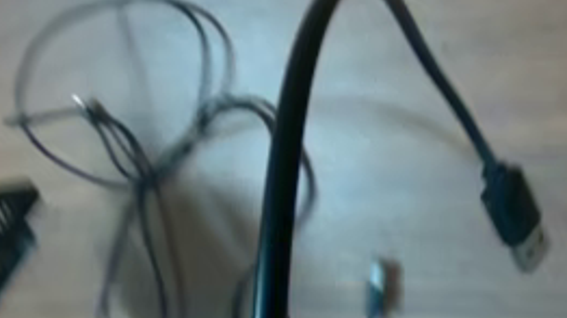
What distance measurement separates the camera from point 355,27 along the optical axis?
0.388m

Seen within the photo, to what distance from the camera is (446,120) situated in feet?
1.178

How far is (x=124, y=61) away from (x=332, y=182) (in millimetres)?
188

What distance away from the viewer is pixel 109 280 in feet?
1.673

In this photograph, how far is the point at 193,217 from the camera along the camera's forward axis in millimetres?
461

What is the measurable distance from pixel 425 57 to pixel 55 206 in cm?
32.3

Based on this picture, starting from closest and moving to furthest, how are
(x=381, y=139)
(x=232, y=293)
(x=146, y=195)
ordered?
(x=381, y=139), (x=232, y=293), (x=146, y=195)

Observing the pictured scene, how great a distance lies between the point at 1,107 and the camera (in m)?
0.584

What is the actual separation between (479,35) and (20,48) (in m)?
0.378

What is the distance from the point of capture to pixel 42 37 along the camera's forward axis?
547 mm

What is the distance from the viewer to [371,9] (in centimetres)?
38.2

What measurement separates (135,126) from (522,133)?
26.5cm

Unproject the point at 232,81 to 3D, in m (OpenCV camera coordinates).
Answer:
(-0.032, -0.048, 0.438)

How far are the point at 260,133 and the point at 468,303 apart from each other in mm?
157

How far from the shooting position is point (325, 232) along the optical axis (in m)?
0.402

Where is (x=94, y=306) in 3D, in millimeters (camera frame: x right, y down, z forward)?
(-143, 111, 521)

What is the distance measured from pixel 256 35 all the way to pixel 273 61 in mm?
21

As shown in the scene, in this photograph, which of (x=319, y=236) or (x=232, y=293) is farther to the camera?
(x=232, y=293)

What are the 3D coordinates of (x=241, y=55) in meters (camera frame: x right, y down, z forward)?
(-0.026, -0.064, 0.434)

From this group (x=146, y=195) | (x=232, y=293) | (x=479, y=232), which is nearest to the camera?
(x=479, y=232)

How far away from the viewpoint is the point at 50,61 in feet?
1.782

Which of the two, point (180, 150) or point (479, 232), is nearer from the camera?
point (479, 232)

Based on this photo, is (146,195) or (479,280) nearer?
(479,280)
